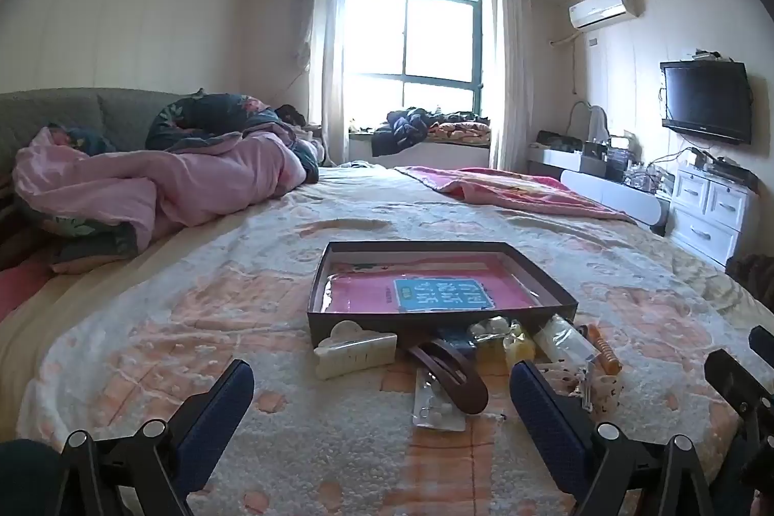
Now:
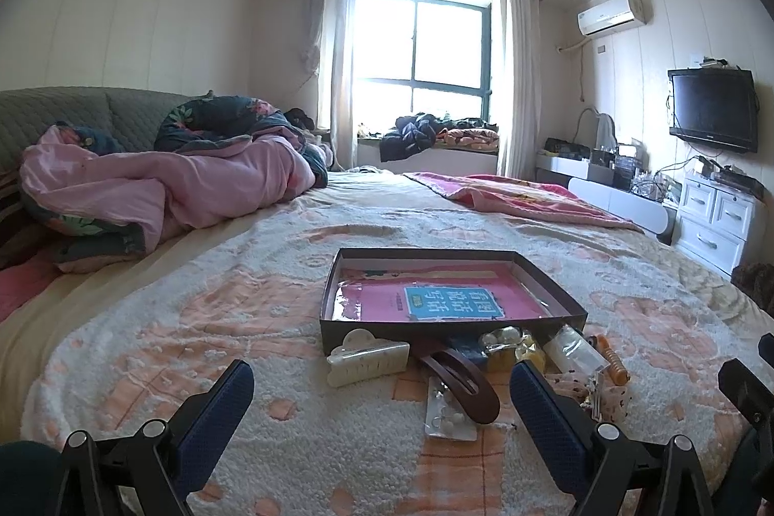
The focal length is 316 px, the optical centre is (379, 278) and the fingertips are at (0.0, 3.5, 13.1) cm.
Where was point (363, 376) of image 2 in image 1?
[350, 368]
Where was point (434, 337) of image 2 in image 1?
[422, 328]
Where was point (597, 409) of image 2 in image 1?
[588, 399]
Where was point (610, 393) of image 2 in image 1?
[601, 382]
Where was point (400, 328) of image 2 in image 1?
[388, 320]
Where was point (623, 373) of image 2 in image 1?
[614, 362]
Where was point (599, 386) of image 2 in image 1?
[589, 375]
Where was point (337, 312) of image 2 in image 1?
[326, 305]
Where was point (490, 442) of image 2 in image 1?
[479, 432]
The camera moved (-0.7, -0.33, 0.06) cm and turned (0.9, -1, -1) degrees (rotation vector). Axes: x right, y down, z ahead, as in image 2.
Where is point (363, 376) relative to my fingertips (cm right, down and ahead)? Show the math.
In image 1: (350, 368)
Lens distortion: small
Corrected for the turn = (350, 368) rotated by (-0.9, 1, 1) degrees = (354, 373)
Shift in x = 354 - 363 = -9 px, too small to triangulate
Depth ≈ 26.2 cm
Right of the camera ≈ -1.4 cm
Down from the camera ≈ 8.4 cm
Offset = (right, down, depth) - fingertips = (-1.4, 8.4, 26.2) - (0.0, 3.5, 13.1) = (-1.4, 4.9, 13.1) cm
Would closing now pinch that exact spot? no
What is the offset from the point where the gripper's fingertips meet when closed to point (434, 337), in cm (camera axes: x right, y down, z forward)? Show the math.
In image 1: (422, 328)
Lens distortion: small
Corrected for the turn = (422, 328) rotated by (-0.9, 1, 1) degrees = (427, 334)
Shift in x = 427 - 434 = -7 px, too small to triangulate
Depth ≈ 30.0 cm
Right of the camera = (x - centre x) · depth / focal length = (434 - 379) · 30.0 / 316 = 5.2 cm
Down from the camera = (y - centre y) · depth / focal length = (337 - 278) · 30.0 / 316 = 5.6 cm
Offset = (right, down, depth) - fingertips = (5.2, 5.6, 30.0) - (0.0, 3.5, 13.1) = (5.2, 2.1, 16.9) cm
Would closing now pinch that exact spot? no
